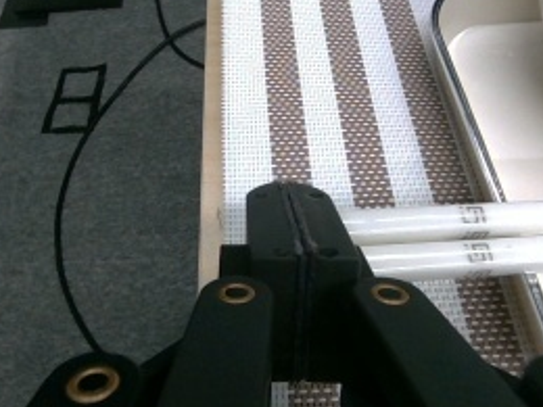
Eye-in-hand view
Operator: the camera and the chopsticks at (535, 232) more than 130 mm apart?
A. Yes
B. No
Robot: B. No
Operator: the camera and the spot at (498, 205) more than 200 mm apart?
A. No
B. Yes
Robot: A. No
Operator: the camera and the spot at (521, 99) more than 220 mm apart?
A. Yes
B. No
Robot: B. No
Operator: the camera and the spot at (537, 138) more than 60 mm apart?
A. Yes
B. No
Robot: A. Yes
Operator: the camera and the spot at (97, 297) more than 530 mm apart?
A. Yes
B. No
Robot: A. Yes
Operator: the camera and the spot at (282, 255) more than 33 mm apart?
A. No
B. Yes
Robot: B. Yes
